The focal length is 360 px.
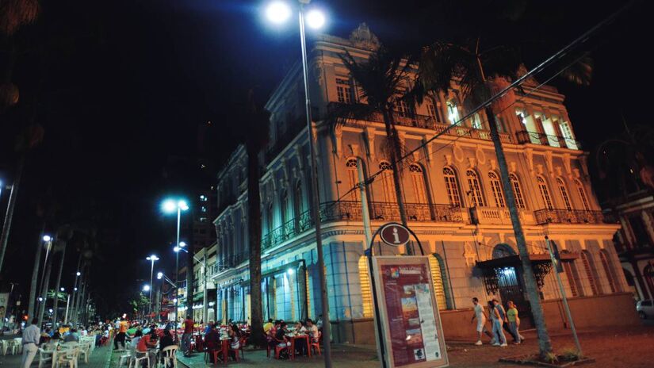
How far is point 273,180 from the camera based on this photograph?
24.8m

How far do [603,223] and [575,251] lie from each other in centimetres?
390

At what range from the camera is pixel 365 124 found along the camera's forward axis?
20.3m

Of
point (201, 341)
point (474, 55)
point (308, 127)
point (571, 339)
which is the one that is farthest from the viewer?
point (201, 341)

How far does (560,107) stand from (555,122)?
5.20 feet

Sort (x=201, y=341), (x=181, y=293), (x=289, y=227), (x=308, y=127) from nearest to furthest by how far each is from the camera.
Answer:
(x=308, y=127)
(x=201, y=341)
(x=289, y=227)
(x=181, y=293)

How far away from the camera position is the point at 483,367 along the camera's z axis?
31.8 feet

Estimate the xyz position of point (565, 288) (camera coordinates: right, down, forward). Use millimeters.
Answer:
(14343, 6266, 21797)

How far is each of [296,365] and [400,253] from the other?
27.5ft

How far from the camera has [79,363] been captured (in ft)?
54.4

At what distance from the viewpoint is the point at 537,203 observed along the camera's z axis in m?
23.5

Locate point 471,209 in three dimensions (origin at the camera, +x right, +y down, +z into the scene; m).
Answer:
(8.39, 1.50, 21.08)

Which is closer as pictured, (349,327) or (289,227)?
(349,327)

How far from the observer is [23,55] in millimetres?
14500

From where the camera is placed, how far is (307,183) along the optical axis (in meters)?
20.8

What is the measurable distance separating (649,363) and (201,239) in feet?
247

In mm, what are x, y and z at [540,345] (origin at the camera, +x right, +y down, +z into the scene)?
(5844, 4421, 9938)

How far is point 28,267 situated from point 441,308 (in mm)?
42972

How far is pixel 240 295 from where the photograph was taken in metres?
29.7

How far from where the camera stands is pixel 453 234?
20.0m

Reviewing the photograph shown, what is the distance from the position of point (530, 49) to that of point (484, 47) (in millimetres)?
1414

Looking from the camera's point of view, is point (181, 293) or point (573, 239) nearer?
point (573, 239)

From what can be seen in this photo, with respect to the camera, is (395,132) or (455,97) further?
(455,97)
